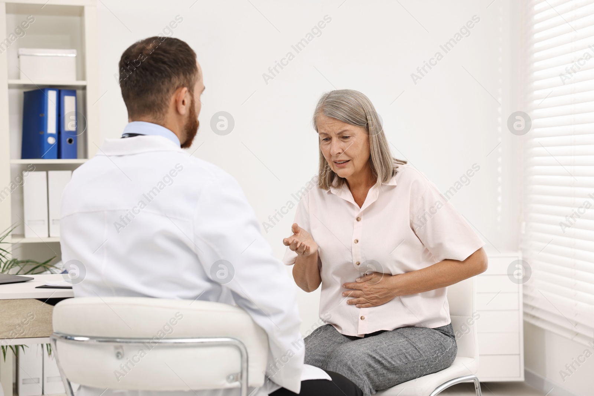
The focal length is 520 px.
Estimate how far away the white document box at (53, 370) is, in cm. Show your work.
Opposite edges: (47, 344), (47, 394)
Real size ≈ 28.0 cm
Size in the image = 394 − 344 = 50 px
Depth = focal length × real size / size in the image = 520 × 28.0 / 50 = 291.2 cm
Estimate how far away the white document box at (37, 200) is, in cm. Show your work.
Opposite edges: (34, 171), (36, 237)
Real size ≈ 34.8 cm
Size in the image = √((36 − 34)² + (237 − 171)²) = 66 px
Depth = focal length × real size / size in the image = 520 × 34.8 / 66 = 274.2 cm
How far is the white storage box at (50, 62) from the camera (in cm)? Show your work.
Opposite edges: (19, 64), (76, 65)
Real size ≈ 29.9 cm
Size in the image = √((76 − 19)² + (65 − 64)²) = 57 px
Depth = focal length × real size / size in the image = 520 × 29.9 / 57 = 272.8 cm
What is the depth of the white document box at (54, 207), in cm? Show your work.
Opposite edges: (58, 170), (58, 236)
Real size ≈ 35.3 cm
Size in the image = 236 − 170 = 66 px
Depth = focal length × real size / size in the image = 520 × 35.3 / 66 = 278.1 cm
